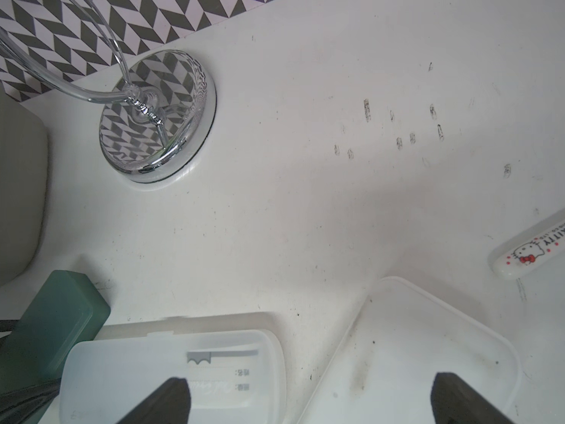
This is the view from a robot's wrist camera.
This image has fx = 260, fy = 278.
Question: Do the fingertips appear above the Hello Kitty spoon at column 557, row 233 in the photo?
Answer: Nope

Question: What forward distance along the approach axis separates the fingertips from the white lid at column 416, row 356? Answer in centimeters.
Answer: 4.3 centimeters

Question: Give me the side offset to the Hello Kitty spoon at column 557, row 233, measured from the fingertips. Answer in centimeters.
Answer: 16.9 centimeters to the right

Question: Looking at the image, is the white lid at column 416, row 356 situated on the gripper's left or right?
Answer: Right

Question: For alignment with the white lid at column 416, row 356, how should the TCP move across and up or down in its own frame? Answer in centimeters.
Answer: 7.1 centimeters to the right / 3.9 centimeters down

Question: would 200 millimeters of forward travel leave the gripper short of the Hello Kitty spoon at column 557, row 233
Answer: Nope

